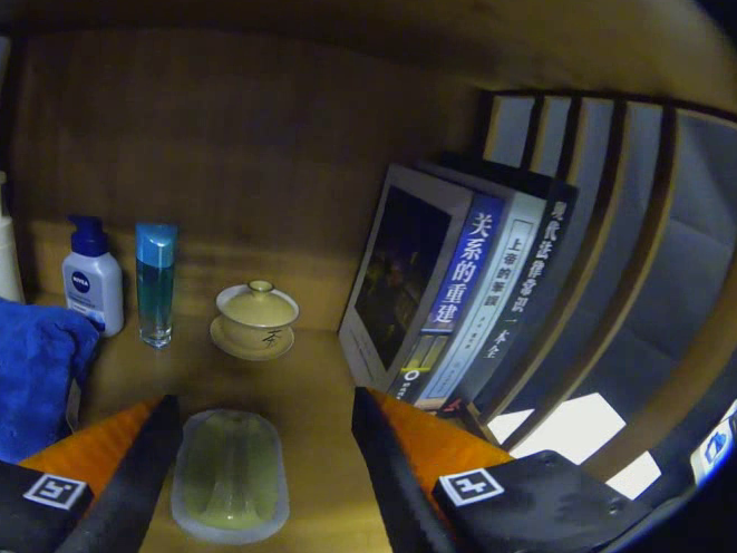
> please estimate depth for the spot at pixel (267,211)
368 mm.
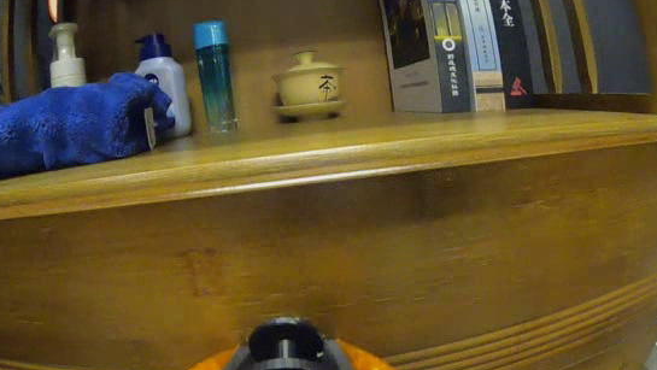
> please estimate depth for the lidded cup at (309,86)
418 mm.
